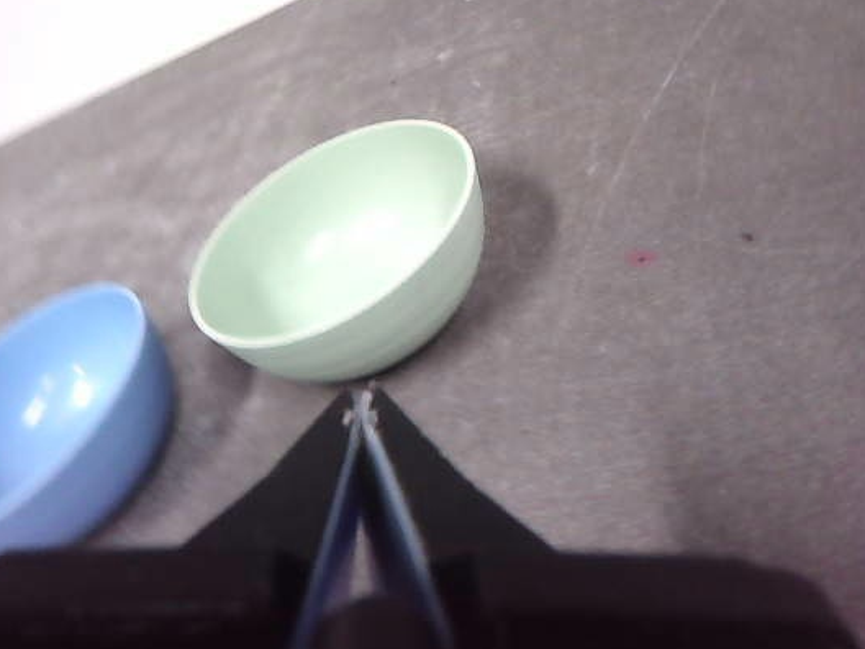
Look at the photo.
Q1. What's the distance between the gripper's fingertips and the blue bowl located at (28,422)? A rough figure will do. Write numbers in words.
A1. thirty-one centimetres

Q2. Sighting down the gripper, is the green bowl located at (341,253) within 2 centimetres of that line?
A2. no

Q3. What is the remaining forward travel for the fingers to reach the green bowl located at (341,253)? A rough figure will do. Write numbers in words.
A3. twenty-four centimetres

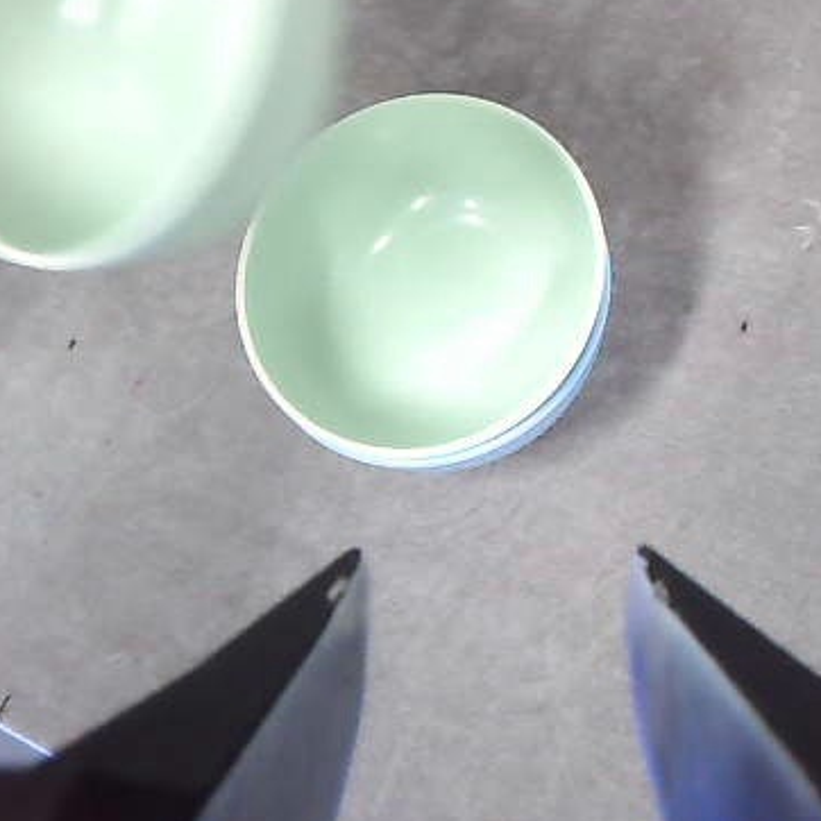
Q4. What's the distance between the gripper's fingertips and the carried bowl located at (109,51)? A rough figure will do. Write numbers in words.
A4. thirty centimetres

